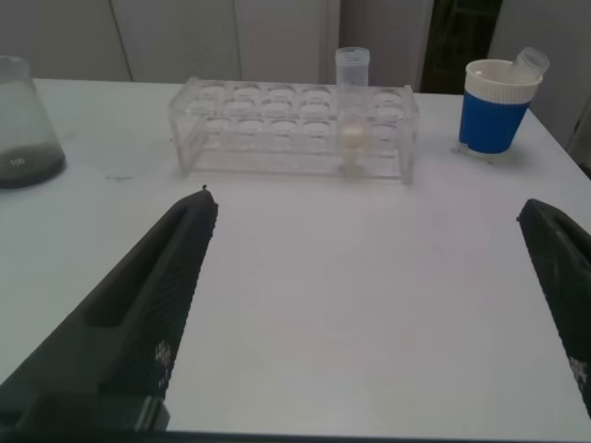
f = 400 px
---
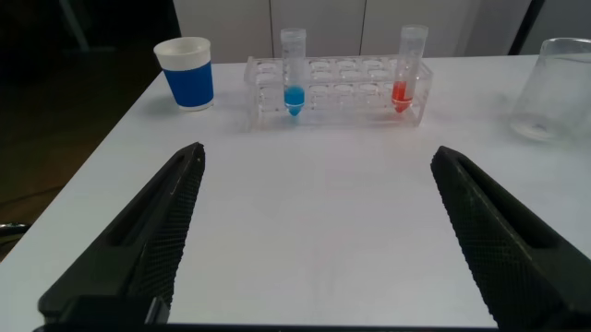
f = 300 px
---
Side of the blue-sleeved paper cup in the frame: left.
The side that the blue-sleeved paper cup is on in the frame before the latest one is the right.
